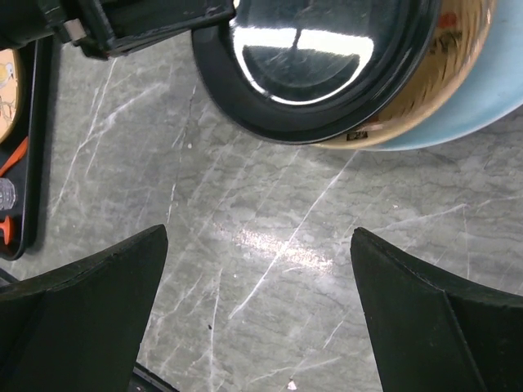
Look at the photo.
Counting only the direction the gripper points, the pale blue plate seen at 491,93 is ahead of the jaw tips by 0.077 m.
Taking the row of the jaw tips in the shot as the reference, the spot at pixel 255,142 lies above it.
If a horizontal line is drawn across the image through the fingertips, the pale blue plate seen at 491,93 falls above it.
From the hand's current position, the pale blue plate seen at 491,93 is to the right.
